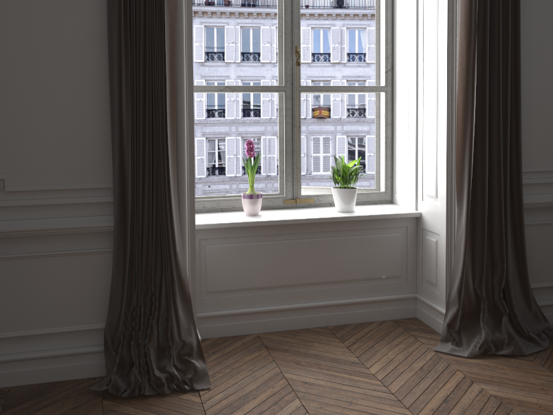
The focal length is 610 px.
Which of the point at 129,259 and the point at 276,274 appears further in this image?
the point at 276,274

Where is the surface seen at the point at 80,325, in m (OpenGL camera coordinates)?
(-1.00, -0.59, -3.16)

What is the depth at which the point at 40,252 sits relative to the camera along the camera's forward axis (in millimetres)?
3047

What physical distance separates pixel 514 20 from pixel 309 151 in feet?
12.3

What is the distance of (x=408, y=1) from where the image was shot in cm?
384

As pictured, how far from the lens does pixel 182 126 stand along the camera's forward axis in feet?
10.1

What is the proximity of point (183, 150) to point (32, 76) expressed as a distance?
0.82m

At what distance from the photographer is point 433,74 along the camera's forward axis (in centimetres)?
363

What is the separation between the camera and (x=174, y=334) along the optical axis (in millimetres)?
3146

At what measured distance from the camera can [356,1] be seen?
6771 millimetres

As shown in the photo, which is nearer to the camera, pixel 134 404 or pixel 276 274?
pixel 134 404

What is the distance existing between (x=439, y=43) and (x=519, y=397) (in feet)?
6.39

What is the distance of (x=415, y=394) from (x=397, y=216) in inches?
47.2

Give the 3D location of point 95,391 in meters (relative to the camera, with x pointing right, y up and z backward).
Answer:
(-0.87, -0.88, -3.04)

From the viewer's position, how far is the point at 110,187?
3082 millimetres

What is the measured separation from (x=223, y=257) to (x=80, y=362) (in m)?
0.97

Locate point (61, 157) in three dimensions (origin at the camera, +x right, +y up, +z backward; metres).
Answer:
(-1.07, 0.25, -3.01)

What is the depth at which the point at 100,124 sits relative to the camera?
303 cm

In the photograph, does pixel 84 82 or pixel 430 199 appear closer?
pixel 84 82

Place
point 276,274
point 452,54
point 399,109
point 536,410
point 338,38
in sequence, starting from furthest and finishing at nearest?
1. point 338,38
2. point 399,109
3. point 276,274
4. point 452,54
5. point 536,410

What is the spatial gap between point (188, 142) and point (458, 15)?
1705 mm

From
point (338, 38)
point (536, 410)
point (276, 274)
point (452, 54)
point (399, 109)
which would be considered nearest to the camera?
point (536, 410)

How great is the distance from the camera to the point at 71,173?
3.04m
